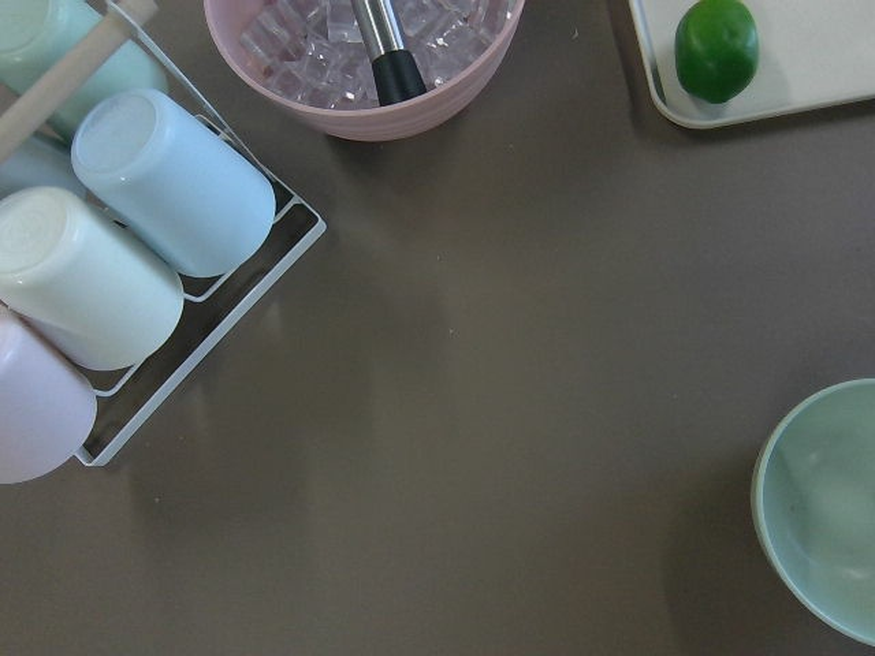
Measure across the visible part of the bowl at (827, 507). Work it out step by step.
Real span ~ 10.9 cm
Opposite edges: (812, 395), (812, 612)
Span in the image = 612 - 395 = 217 px
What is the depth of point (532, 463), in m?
0.40
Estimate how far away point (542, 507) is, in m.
0.39
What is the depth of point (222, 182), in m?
0.32
